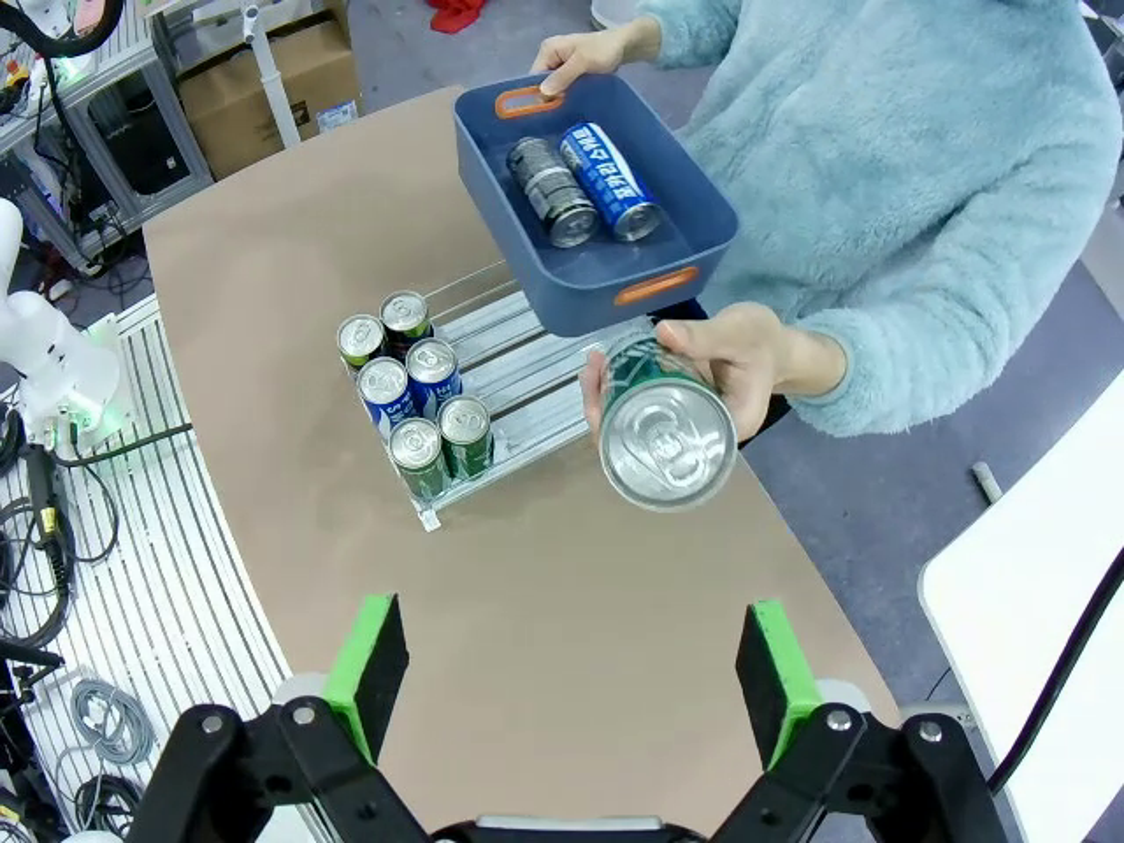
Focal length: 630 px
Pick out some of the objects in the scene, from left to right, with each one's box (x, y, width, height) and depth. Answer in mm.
- white table: [0, 295, 328, 548], 758 mm
- cardboard box: [179, 16, 181, 163], 1590 mm
- blue soda can: [357, 357, 59, 84], 613 mm
- white can rack: [402, 263, 246, 269], 779 mm
- blue soda can: [406, 339, 56, 83], 625 mm
- blue soda can: [560, 123, 102, 119], 569 mm
- white table: [920, 374, 204, 469], 734 mm

